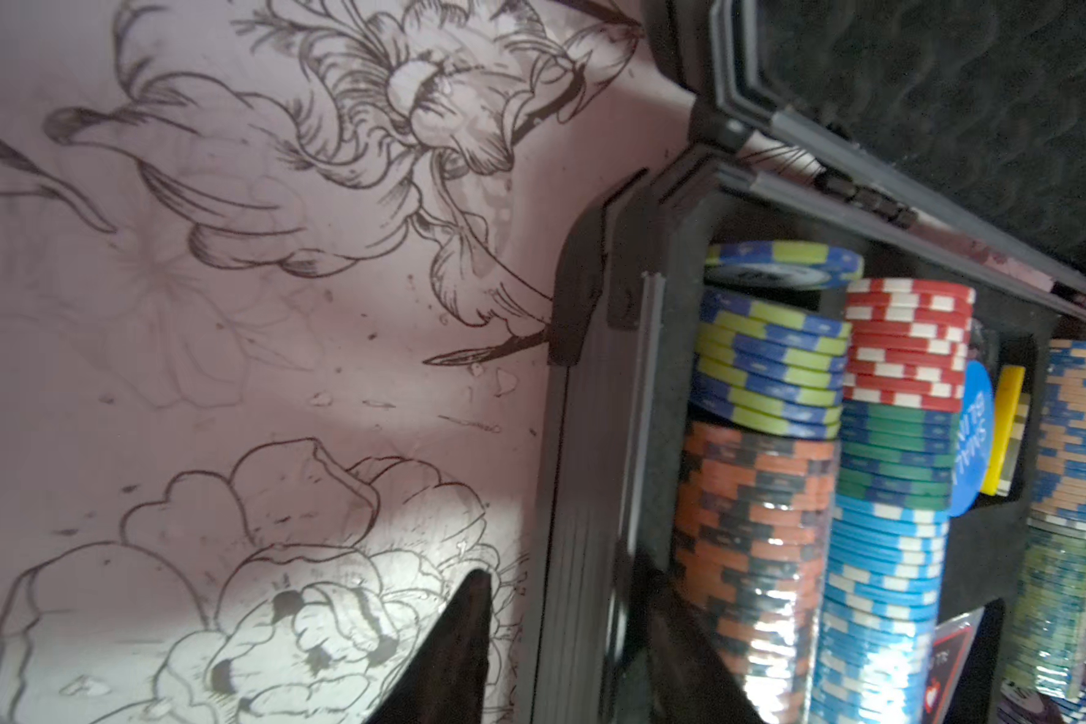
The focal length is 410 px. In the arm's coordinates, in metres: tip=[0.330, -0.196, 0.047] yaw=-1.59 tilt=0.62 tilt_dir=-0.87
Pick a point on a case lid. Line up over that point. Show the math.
Case lid: at (1002, 108)
Spot straight below the gripper: (569, 593)
Gap right in the image ≈ 0.128 m
Gap up in the image ≈ 0.116 m
Image right, in the arm's axes = (cos(yaw), sin(yaw)) = (cos(-1.59), sin(-1.59)) = (-0.019, -1.000)
Image up, in the arm's axes = (-sin(yaw), cos(yaw)) = (1.000, -0.019)
Move = gap right * image right + gap up * image up = 0.128 * (-0.019, -1.000) + 0.116 * (1.000, -0.019) = (0.114, -0.130) m
Target = tip + move = (0.330, -0.196) + (0.114, -0.130) = (0.444, -0.326) m
Length of the move = sqrt(0.114^2 + (-0.130)^2) = 0.173 m
Already lined up (within 0.02 m)? 0.173 >= 0.02, so no
